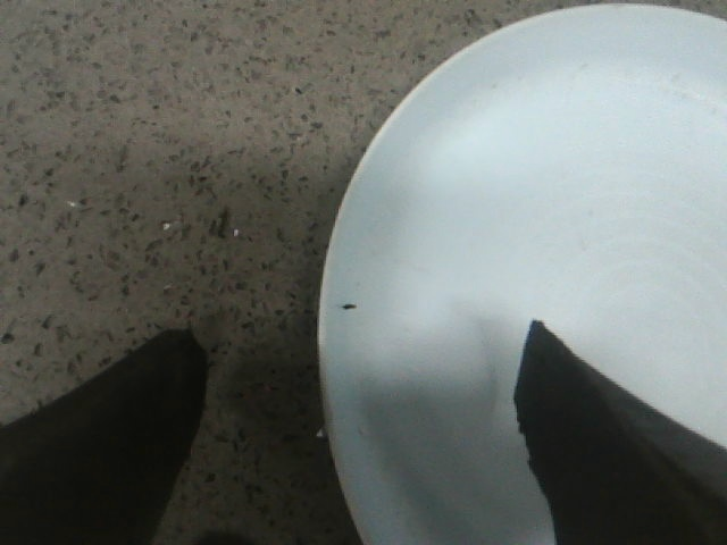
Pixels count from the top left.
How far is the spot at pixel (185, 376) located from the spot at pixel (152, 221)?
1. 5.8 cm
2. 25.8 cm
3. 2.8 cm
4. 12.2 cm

1

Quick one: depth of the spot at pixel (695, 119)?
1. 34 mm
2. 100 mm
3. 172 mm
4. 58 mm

3

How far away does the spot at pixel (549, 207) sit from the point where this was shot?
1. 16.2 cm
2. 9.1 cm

1

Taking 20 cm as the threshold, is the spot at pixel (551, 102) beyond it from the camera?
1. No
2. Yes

1

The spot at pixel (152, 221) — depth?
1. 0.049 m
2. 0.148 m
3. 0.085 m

2

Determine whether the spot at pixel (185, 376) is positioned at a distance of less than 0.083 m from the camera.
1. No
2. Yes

1

